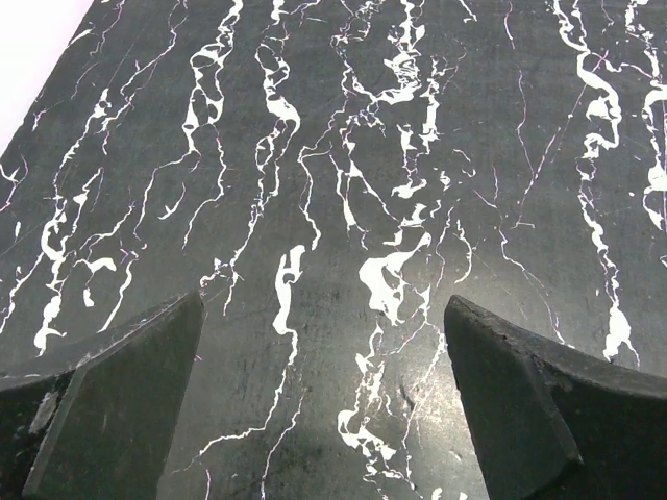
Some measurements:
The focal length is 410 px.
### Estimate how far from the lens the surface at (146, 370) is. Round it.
about 10cm

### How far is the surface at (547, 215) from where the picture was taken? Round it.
about 24cm

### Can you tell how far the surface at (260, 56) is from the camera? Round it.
about 30cm

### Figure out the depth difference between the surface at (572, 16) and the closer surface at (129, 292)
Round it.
about 9cm

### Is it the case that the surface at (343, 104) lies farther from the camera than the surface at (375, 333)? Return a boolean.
true

